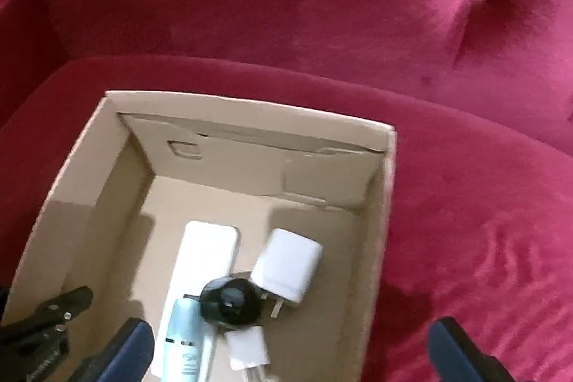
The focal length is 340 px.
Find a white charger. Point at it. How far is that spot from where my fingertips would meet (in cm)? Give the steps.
Where the fingertips would meet: at (295, 315), depth ≈ 12.9 cm
White charger: at (285, 267), depth ≈ 24.6 cm
Forward = object depth − fingertip depth = 24.6 − 12.9 = 11.7 cm
Right of the fingertips ≈ -0.7 cm
Down from the fingertips ≈ -0.3 cm
Straight-line distance = √(forward² + right² + down²) = √(11.7² + (-0.7)² + (-0.3)²) = 11.7 cm
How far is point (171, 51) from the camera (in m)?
0.415
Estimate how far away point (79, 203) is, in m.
0.206
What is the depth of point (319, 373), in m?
0.239
